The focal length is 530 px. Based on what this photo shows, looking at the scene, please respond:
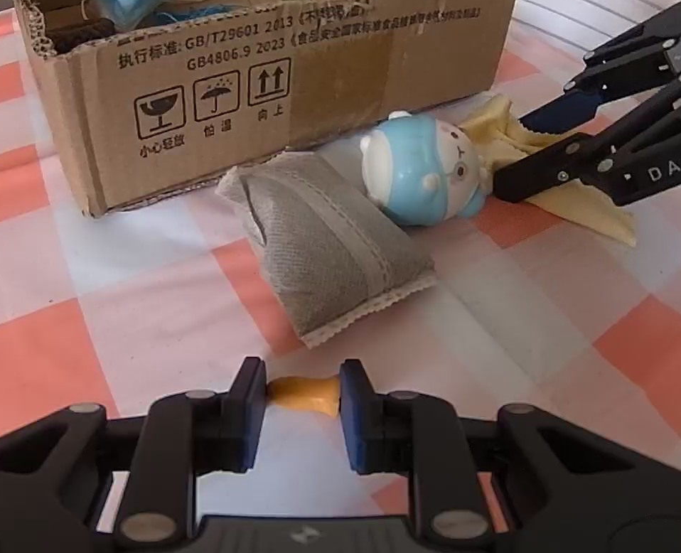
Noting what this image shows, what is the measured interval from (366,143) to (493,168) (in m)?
0.07

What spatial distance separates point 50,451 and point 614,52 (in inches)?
11.52

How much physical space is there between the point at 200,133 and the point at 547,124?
0.18 m

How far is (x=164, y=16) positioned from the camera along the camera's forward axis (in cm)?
31.1

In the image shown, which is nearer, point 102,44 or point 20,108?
point 102,44

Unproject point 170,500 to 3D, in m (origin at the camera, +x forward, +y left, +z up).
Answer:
(0.067, 0.023, -0.032)

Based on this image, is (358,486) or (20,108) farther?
(20,108)

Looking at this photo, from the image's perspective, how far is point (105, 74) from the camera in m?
0.16

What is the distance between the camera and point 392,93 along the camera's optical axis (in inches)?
10.21

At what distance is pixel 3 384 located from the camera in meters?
0.15

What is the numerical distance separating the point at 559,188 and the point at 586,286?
5.5 cm

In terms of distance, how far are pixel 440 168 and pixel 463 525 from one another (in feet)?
0.51

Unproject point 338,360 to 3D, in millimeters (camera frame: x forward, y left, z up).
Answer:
(178, 1, -29)

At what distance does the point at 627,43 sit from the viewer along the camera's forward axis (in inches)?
9.09

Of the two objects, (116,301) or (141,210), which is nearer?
(116,301)

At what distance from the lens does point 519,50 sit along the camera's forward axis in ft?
1.23

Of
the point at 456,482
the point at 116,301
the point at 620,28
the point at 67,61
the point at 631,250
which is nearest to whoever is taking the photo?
the point at 456,482

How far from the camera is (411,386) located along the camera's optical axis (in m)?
0.17

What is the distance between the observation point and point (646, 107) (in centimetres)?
18.5

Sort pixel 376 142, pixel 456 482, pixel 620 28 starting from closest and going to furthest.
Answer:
pixel 456 482 < pixel 376 142 < pixel 620 28

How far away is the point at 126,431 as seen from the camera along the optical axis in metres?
0.09

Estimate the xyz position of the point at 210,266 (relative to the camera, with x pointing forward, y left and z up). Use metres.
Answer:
(0.200, 0.050, 0.004)

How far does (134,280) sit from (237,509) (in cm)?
9.6
